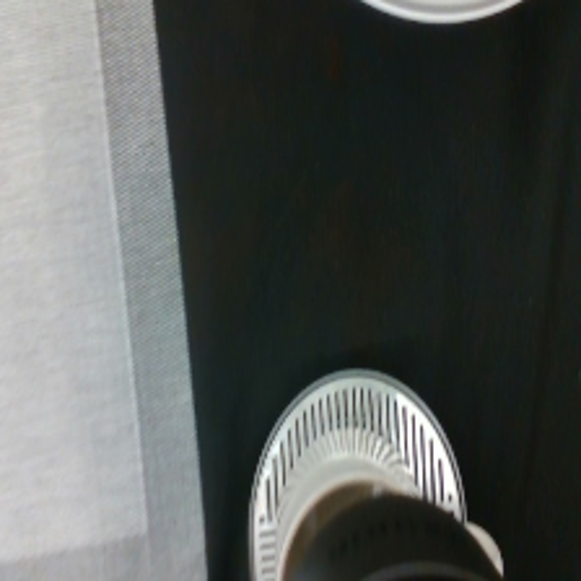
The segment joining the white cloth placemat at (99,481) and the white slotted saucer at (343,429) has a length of 18.1 centimeters.
